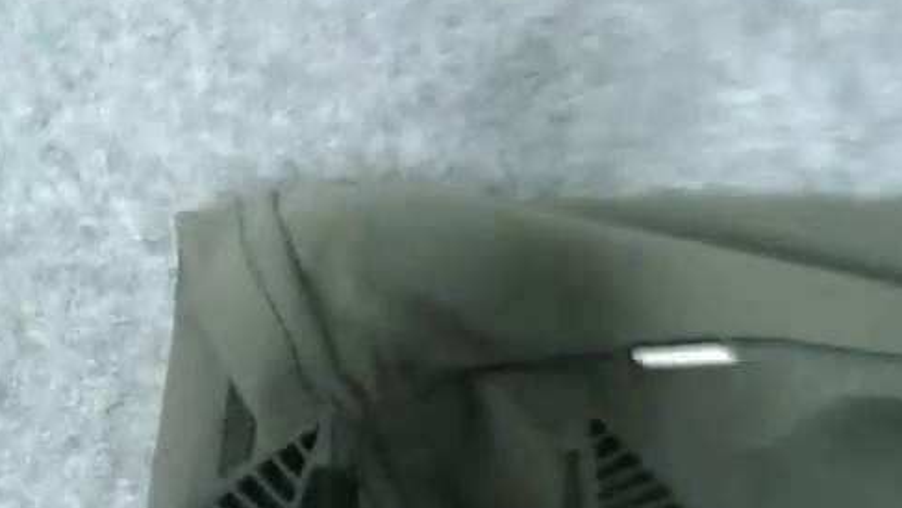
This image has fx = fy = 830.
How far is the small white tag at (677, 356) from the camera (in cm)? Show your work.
Real size: about 1.8 cm
Endpoints: (632, 359), (736, 353)
Size in pixels = sqrt((736 - 632)^2 + (359 - 353)^2) = 104 px
Depth = focal length * real size / size in pixels = 830 * 1.8 / 104 = 14.4 cm
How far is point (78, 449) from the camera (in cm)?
16.0
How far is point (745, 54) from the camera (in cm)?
18.1
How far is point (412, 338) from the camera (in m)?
0.154
